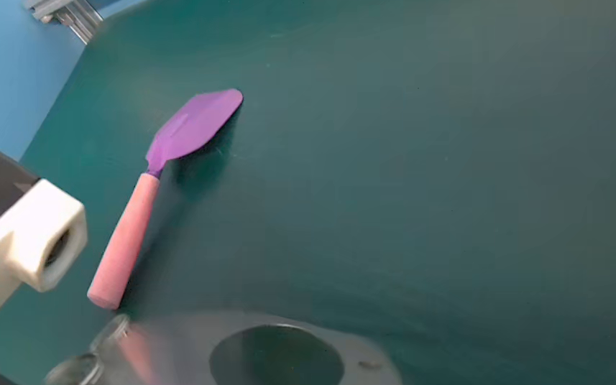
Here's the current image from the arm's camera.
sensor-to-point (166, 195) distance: 0.388 metres
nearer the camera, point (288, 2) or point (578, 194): Point (578, 194)
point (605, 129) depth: 0.260 metres
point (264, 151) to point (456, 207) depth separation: 0.094 metres
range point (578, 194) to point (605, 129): 0.032 metres
